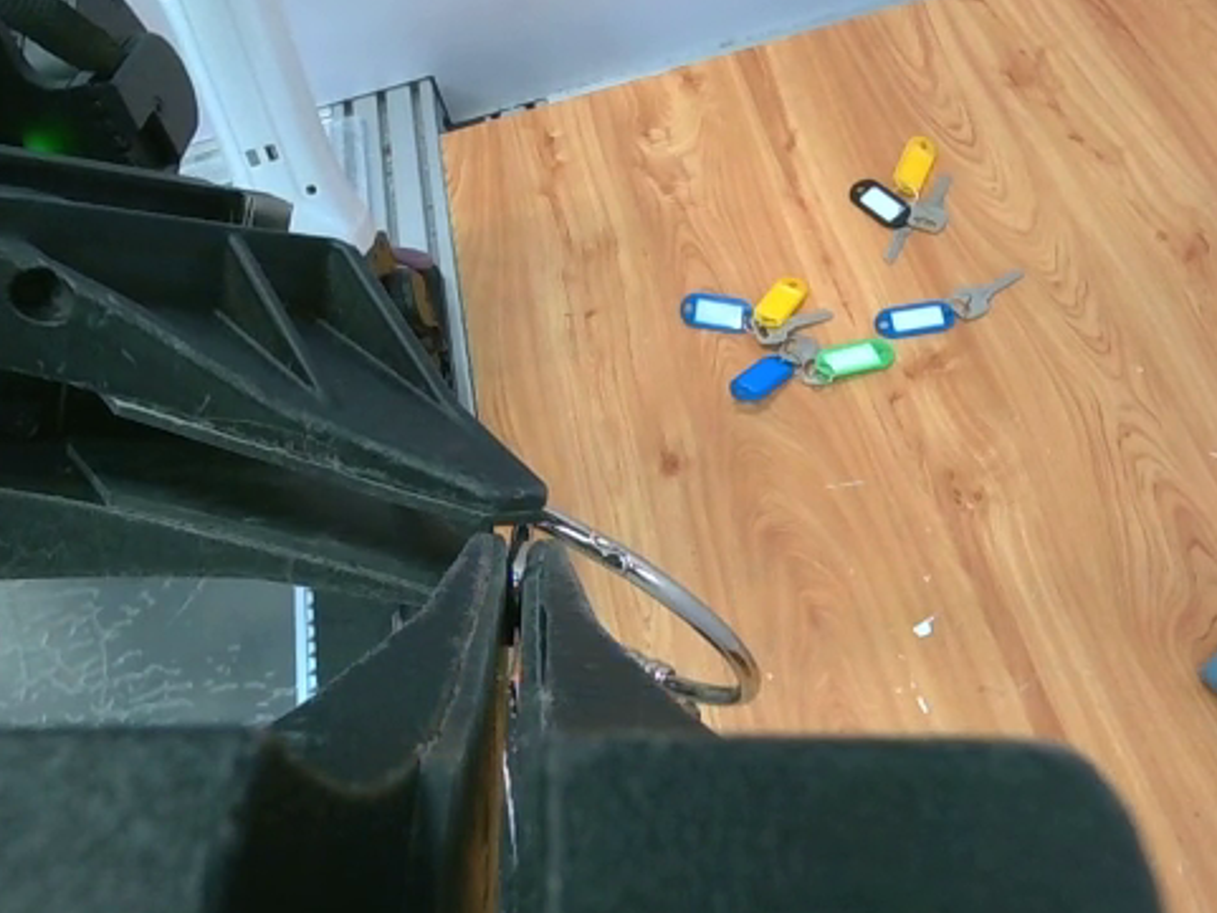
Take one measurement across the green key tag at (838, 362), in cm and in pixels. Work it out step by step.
True size ≈ 5.6 cm
Opposite edges: (804, 372), (892, 348)
Apparent size = √((892 − 804)² + (372 − 348)²) = 91 px
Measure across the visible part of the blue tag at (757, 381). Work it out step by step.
True size ≈ 4.3 cm
Opposite edges: (734, 398), (788, 361)
Apparent size = √((788 − 734)² + (398 − 361)²) = 65 px
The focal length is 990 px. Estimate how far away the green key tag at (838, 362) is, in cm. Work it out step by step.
Depth = focal length × true size / apparent size = 990 × 5.6 / 91 = 60.9 cm
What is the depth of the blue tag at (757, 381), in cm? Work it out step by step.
Depth = focal length × true size / apparent size = 990 × 4.3 / 65 = 65.5 cm
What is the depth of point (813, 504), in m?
0.576
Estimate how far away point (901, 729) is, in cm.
50.6
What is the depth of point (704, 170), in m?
0.724
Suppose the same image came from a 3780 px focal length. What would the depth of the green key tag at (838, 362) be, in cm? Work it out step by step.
Depth = focal length × true size / apparent size = 3780 × 5.6 / 91 = 232.6 cm
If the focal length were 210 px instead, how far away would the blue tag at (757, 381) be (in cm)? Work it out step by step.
Depth = focal length × true size / apparent size = 210 × 4.3 / 65 = 13.9 cm
